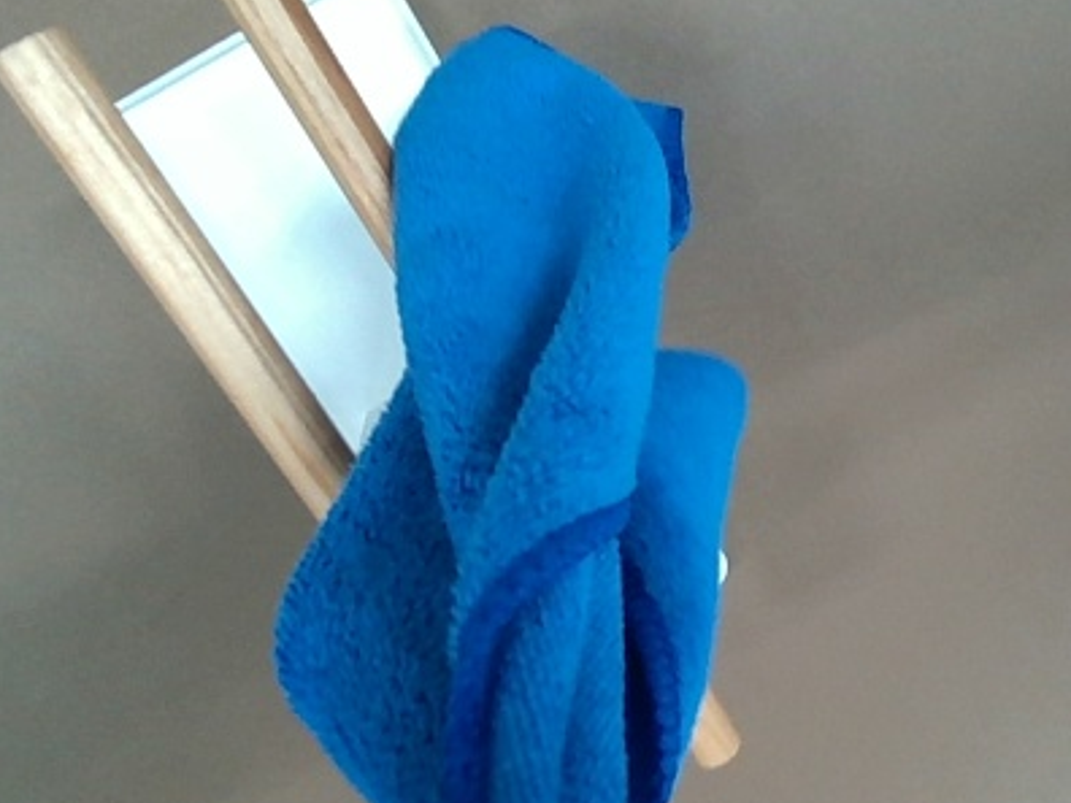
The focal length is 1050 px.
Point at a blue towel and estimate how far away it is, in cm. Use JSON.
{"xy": [493, 644], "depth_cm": 13.3}
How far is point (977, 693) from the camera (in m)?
0.44
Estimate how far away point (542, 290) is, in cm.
16.6
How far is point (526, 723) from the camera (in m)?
0.13
